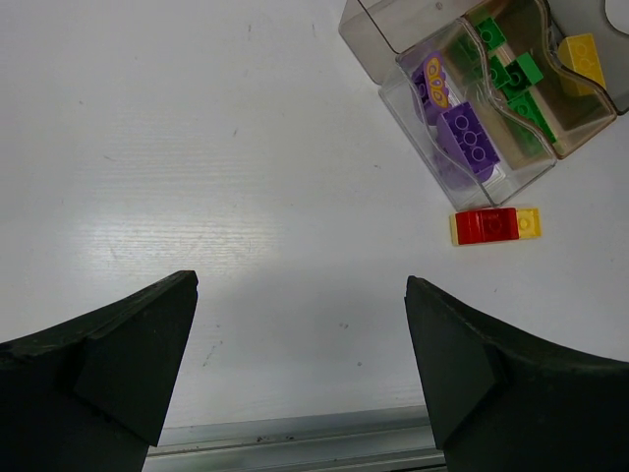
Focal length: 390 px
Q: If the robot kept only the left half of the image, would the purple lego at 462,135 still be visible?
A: no
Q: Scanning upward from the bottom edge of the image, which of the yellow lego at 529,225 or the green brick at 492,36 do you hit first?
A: the yellow lego
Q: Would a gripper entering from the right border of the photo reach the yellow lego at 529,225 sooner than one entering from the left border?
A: yes
